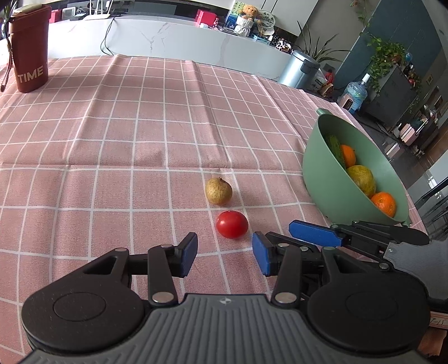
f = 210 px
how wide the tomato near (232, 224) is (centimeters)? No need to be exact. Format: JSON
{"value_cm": 3}

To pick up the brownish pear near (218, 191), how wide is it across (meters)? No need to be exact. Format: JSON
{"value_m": 0.03}

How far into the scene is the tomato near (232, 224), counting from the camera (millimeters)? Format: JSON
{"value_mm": 182}

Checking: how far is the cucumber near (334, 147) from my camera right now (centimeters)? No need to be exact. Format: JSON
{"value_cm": 28}

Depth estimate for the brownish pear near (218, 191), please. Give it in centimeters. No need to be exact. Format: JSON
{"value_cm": 20}

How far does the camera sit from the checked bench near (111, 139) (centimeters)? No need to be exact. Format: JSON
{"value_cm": 22}

